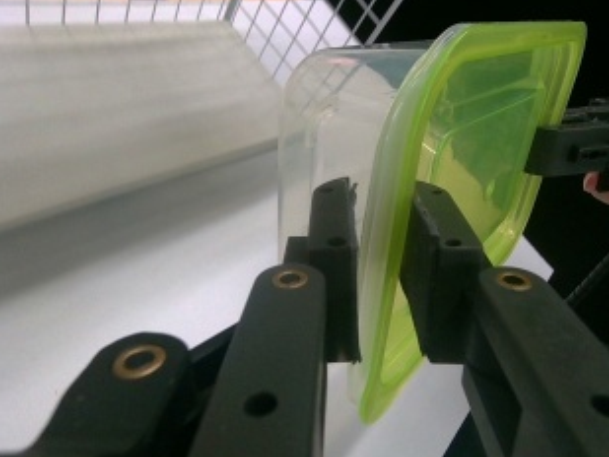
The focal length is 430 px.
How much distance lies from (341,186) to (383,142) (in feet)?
0.083

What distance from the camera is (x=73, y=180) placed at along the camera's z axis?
29.5 cm

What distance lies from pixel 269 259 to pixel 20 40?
24.2cm

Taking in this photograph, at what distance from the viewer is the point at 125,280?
289 mm

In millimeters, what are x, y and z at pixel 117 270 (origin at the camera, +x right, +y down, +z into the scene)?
(-120, 27, 290)

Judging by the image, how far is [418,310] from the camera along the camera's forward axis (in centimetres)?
9.1

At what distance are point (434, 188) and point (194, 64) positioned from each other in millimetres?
356

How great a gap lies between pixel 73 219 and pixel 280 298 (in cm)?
26.7

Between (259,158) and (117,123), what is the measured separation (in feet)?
0.395

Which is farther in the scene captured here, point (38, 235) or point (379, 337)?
point (38, 235)

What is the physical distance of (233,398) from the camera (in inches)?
2.09

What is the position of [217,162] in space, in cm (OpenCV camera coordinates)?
(-7.2, -5.6, 36.7)

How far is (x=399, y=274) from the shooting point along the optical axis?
0.106 meters

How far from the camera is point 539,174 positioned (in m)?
0.191

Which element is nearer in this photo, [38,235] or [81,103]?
[38,235]

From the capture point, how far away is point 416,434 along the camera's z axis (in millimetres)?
326

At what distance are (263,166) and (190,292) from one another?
0.474 feet

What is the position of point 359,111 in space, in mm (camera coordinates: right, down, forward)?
(18, -38, 137)

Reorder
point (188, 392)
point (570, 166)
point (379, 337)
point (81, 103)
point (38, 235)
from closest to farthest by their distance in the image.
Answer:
point (188, 392) < point (379, 337) < point (570, 166) < point (38, 235) < point (81, 103)

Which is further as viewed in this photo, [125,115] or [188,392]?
[125,115]

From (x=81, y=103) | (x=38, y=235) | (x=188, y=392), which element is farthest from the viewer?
(x=81, y=103)

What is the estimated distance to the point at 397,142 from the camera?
3.71 inches

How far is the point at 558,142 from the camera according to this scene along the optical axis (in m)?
0.180
